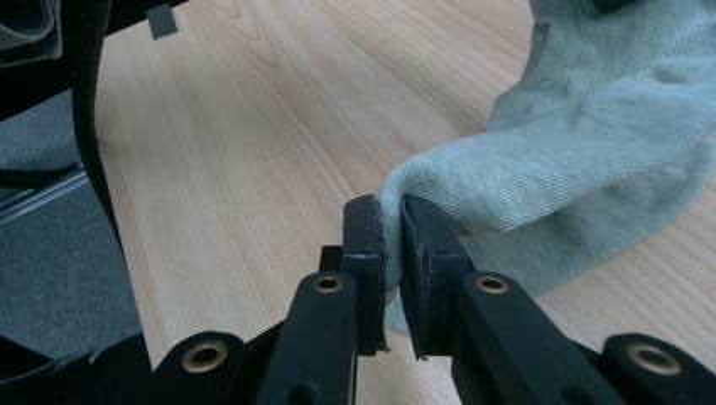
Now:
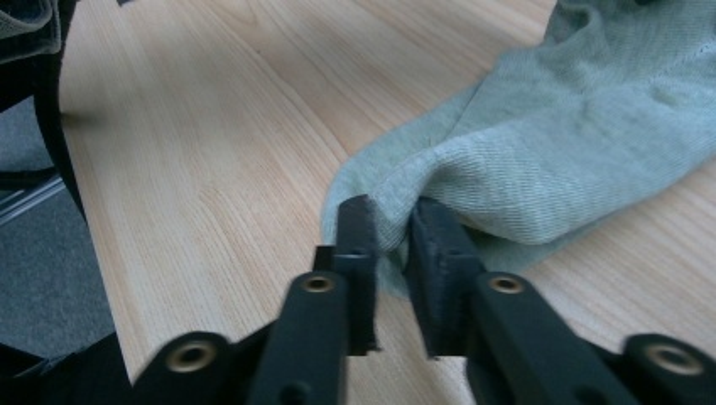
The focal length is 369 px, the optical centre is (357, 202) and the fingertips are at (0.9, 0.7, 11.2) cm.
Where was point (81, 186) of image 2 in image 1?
[117, 208]
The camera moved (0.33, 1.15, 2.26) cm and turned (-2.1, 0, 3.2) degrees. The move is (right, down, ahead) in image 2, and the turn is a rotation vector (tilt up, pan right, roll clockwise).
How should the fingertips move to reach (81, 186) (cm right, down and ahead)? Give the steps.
In image 1: (117, 208)
Lens distortion: small
Without the rotation = (117, 208) rotated by (2.1, 0, -3.2) degrees = (117, 208)
Shift in x = 117 - 81 = 36 px
Pixels from centre = 117 - 357 = -240 px
Depth = (focal length × move right - pixels from centre × move ahead) / shift = (369 × 0.33 - (-240) × 2.26) / 36 = (121.77 - (-542.4)) / 36 = 664.17 / 36 = 18.4 cm
Right of the camera = (x - centre x) × depth / focal length = (81 - 357) × 18.4 / 369 = -13.8 cm
Down from the camera = (y - centre y) × depth / focal length = (186 - 202) × 18.4 / 369 = -0.8 cm
Offset = (right, down, depth) - fingertips = (-13.8, -0.8, 18.4) - (0.9, 0.7, 11.2) = (-14.7, -1.5, 7.2) cm
Is that point where the fingertips would close? no
